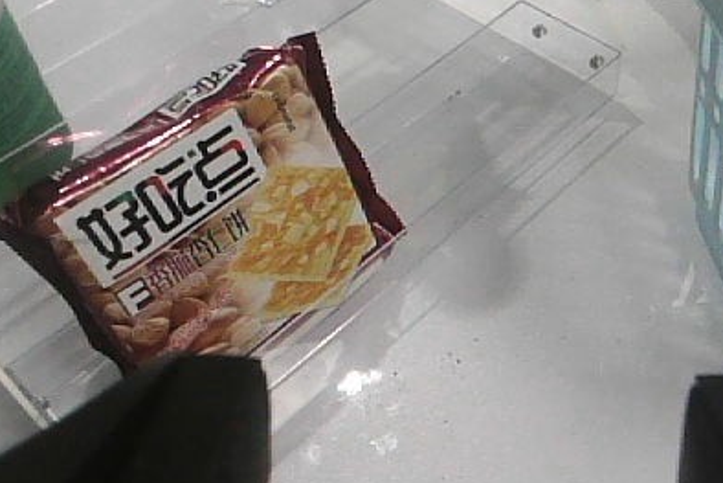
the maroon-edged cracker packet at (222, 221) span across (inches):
5.4
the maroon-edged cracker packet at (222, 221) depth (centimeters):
37.4
